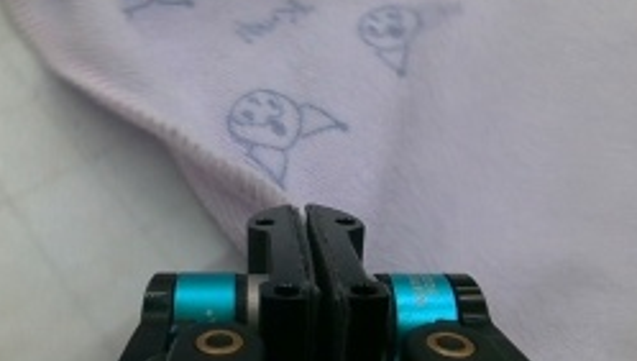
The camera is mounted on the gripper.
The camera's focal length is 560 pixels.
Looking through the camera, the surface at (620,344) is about 106 mm away.
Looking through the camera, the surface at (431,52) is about 169 mm away.
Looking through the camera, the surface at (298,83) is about 144 mm away.
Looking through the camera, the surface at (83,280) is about 106 mm away.
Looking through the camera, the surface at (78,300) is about 104 mm away.
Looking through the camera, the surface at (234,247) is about 102 mm away.
